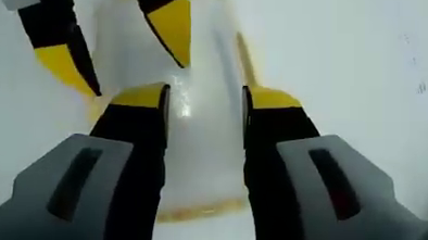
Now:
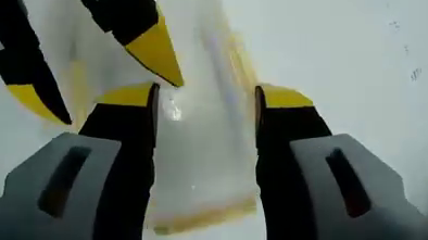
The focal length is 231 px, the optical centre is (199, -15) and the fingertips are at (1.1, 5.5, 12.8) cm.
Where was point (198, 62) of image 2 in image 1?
[208, 63]
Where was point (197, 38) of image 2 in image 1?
[209, 40]
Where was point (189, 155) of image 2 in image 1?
[194, 149]
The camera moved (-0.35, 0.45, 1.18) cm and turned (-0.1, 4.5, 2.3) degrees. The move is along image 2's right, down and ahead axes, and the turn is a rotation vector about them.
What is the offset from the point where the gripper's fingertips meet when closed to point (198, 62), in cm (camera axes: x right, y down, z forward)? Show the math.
Same point in image 1: (208, 63)
Lens distortion: small
With the camera's turn undone = (208, 63) rotated by (0.1, -4.5, -2.3) degrees = (193, 62)
Parallax in x = 193 - 198 = -5 px, too small to triangulate
Depth ~ 21.0 cm
Right of the camera ~ -0.1 cm
Down from the camera ~ 7.3 cm
From the fingertips = (right, down, depth) - fingertips = (-0.1, 7.3, 21.0) - (1.1, 5.5, 12.8) = (-1.2, 1.8, 8.2) cm
Is that point where the fingertips would close? no
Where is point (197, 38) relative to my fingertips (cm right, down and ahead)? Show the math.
Same point in image 1: (209, 40)
Lens distortion: small
With the camera's turn undone = (209, 40) rotated by (0.1, -4.5, -2.3) degrees = (193, 39)
Parallax in x = 193 - 197 = -4 px, too small to triangulate
Depth ~ 22.4 cm
Right of the camera ~ -0.2 cm
Down from the camera ~ 5.3 cm
From the fingertips = (right, down, depth) - fingertips = (-0.2, 5.3, 22.4) - (1.1, 5.5, 12.8) = (-1.3, -0.2, 9.6) cm
Is that point where the fingertips would close? no
